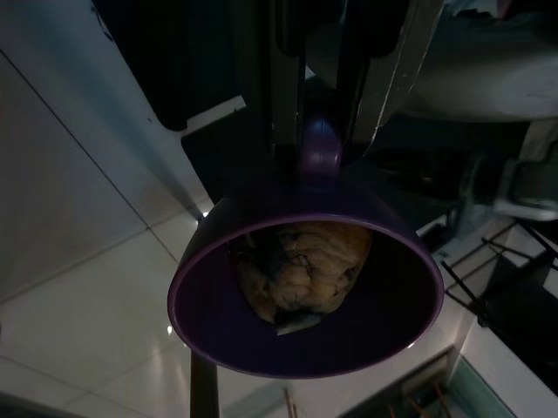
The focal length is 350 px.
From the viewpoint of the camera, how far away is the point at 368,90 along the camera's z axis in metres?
0.07

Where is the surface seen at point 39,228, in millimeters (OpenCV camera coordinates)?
(-573, 41, 832)

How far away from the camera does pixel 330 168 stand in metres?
0.09

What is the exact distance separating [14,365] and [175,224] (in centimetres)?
66.9

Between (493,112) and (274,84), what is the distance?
0.31 meters

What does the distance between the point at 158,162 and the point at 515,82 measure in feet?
2.47

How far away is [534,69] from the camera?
0.854 feet

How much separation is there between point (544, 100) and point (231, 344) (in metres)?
0.30

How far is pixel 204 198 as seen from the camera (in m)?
0.96

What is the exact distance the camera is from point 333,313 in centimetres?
16.0

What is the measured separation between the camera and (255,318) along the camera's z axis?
0.16 m

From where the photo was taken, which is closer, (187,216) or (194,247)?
(194,247)

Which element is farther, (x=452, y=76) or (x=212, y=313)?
(x=452, y=76)

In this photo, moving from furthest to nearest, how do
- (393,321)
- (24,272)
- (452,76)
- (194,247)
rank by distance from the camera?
(24,272), (452,76), (393,321), (194,247)

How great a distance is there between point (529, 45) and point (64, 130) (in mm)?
787

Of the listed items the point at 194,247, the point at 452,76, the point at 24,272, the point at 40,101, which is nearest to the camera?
the point at 194,247

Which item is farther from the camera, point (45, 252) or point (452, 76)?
point (45, 252)

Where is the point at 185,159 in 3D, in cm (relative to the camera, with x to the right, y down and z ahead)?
(-23.2, -13.2, 87.6)

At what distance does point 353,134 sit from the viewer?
0.08 meters

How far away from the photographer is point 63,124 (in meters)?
0.71

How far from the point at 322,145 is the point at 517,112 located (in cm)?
29.7

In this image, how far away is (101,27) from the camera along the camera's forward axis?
0.65 meters

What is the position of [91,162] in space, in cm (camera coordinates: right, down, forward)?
(-42.1, -11.2, 78.5)
